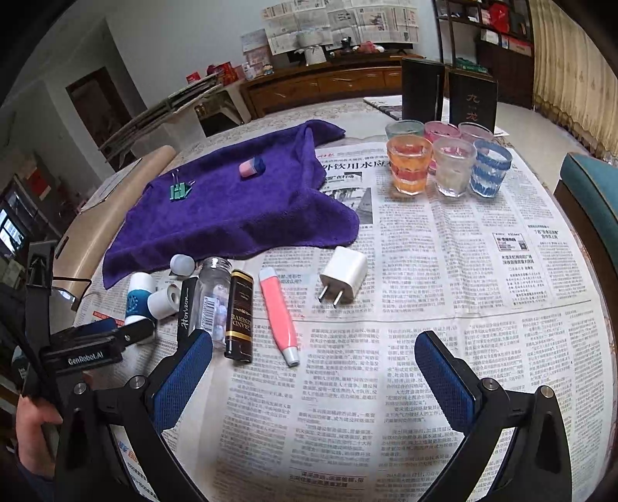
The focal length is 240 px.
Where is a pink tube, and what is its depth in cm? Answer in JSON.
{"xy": [278, 310], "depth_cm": 17.5}
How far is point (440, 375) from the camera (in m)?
0.08
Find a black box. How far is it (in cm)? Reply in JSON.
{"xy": [240, 314], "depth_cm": 17.4}
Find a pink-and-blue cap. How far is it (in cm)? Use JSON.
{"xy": [252, 167], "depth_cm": 30.3}
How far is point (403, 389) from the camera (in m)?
0.13
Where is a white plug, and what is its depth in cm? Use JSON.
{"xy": [345, 274], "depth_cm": 16.3}
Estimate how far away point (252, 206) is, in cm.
27.1
